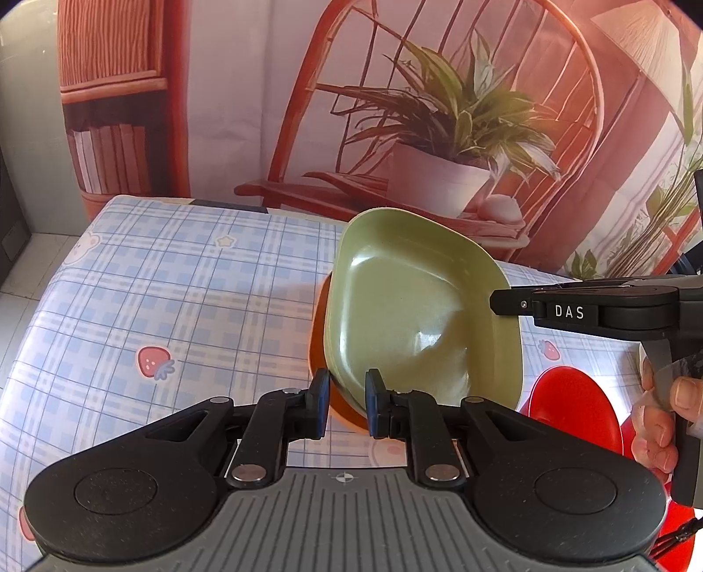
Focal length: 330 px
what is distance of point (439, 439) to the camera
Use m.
Around 0.071 metres.
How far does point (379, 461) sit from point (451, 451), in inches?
About 5.3 inches apart.
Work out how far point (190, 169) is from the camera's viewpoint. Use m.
Roughly 0.342 metres.
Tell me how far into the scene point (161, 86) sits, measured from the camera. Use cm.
About 25.4 centimetres.
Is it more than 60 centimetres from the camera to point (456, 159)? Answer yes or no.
no
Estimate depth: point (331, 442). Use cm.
About 18.4 centimetres.
